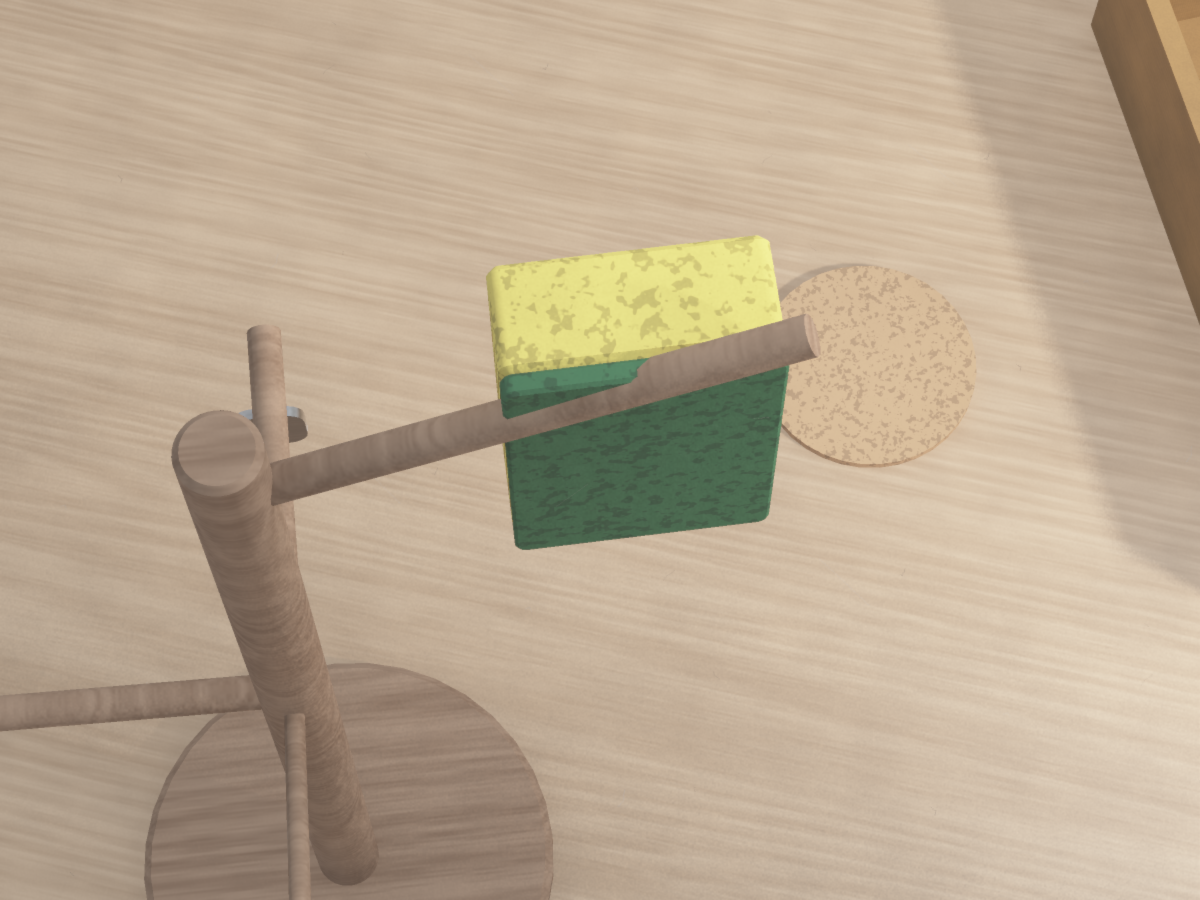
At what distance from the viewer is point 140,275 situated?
46.77 inches

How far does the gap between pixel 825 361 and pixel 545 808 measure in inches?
8.80

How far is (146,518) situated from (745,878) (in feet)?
0.93

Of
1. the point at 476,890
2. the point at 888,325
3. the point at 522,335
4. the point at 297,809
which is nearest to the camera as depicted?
the point at 522,335

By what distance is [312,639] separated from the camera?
829 millimetres

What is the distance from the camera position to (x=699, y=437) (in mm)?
726

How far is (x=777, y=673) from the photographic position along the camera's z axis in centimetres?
112.2

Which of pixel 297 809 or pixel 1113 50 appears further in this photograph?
pixel 1113 50

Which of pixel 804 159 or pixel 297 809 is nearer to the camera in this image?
pixel 297 809

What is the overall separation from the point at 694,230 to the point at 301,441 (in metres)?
0.19

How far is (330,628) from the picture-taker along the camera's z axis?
44.44 inches

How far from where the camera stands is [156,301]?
46.59 inches

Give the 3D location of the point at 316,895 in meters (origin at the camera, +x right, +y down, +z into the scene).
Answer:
(-0.108, 0.169, 1.073)

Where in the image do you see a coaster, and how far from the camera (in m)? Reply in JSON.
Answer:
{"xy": [877, 368], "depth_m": 1.168}

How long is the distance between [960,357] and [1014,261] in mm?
53

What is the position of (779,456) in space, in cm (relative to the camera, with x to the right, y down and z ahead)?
(7.3, 0.3, 115.7)

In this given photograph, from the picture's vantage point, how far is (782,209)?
120.0cm

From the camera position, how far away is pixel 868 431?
1157 mm
